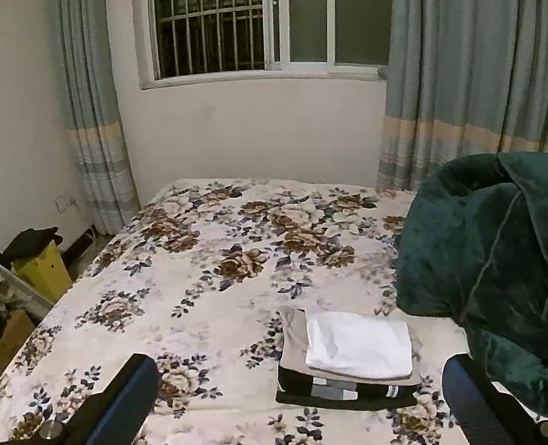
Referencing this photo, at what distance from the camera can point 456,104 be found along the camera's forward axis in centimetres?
142.0

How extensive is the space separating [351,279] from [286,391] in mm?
467

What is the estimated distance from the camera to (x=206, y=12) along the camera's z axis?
185.8 cm

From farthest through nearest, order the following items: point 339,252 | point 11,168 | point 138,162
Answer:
point 138,162 > point 11,168 > point 339,252

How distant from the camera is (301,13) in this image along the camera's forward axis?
1723 millimetres

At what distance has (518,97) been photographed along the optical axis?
1261 millimetres

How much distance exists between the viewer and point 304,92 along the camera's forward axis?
171.8 cm

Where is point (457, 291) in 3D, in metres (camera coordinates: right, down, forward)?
(0.498, 0.181, 0.841)

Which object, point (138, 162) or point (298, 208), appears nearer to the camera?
point (298, 208)

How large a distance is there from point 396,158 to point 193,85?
1169 mm

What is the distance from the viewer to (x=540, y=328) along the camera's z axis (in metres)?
0.69

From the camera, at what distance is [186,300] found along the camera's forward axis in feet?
3.40

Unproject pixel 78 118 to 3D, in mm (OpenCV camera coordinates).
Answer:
(-1225, -676, 1876)

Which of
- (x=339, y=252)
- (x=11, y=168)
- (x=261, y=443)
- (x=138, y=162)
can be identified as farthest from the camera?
(x=138, y=162)

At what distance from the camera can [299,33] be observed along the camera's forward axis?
5.842 ft

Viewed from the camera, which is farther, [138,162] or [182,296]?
[138,162]

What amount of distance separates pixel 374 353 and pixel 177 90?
5.791ft

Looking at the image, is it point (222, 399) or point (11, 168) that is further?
point (11, 168)

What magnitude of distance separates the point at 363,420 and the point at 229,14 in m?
2.14

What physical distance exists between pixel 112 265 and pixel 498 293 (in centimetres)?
129.7

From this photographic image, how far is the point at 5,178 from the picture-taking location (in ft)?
5.12

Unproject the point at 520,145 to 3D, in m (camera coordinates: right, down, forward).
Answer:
(1.206, -0.419, 1.390)

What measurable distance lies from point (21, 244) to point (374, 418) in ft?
6.12
